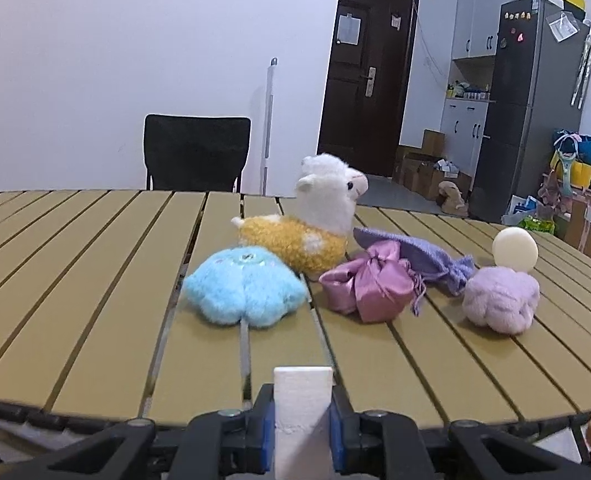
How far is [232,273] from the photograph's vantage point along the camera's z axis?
1.037 ft

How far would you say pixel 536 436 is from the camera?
22.1 centimetres

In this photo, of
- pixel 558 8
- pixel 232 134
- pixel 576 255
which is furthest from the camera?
pixel 558 8

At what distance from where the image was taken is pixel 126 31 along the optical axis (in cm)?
159.4

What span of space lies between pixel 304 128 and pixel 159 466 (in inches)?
72.49

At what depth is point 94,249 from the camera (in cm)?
42.2

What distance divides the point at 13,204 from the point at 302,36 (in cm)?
149.4

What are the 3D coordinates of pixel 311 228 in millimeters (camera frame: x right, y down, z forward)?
(15, -10, 378)

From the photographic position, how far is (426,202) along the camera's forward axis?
3419 millimetres

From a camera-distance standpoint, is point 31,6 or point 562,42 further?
point 562,42

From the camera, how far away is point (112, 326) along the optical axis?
0.932ft

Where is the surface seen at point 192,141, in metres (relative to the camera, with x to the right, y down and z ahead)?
(-0.344, -0.337, 1.340)

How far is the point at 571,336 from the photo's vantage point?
1.137 ft

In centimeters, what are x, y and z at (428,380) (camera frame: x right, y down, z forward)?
(9.3, 9.5, 26.4)

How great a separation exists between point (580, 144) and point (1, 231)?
2871 millimetres

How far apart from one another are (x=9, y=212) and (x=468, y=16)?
170.90 inches

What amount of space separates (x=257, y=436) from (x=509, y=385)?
0.805 ft

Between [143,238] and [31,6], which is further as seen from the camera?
[31,6]

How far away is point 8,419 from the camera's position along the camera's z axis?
0.610ft

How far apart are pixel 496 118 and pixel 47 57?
2926 mm

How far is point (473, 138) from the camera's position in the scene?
3489 mm

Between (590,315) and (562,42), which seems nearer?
(590,315)

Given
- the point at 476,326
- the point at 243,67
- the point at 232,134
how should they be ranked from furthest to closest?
the point at 243,67
the point at 232,134
the point at 476,326
